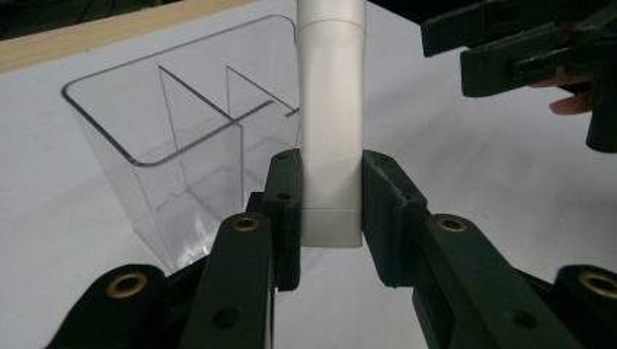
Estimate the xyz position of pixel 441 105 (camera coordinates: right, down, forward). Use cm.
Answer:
(14.4, -7.5, 34.2)

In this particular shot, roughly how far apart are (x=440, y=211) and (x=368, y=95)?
0.148m

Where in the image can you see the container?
(181, 146)

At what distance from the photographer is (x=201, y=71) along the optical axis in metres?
0.175

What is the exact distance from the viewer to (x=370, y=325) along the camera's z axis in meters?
0.182

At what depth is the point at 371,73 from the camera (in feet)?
1.190

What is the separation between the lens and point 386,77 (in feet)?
1.188

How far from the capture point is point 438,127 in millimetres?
316

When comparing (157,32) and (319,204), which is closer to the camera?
(319,204)

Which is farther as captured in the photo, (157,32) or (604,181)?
(157,32)

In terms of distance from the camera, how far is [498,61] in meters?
0.146

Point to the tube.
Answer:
[331,146]

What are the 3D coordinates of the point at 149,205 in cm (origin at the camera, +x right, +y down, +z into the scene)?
(-6.3, 1.2, 12.4)

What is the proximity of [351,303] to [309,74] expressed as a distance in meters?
0.145

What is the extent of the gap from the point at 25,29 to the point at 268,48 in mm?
1822

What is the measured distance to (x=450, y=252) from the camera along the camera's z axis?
59 mm

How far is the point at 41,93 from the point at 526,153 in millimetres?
443

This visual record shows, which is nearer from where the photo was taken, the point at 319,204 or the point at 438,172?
the point at 319,204

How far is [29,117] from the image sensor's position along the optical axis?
0.800 feet
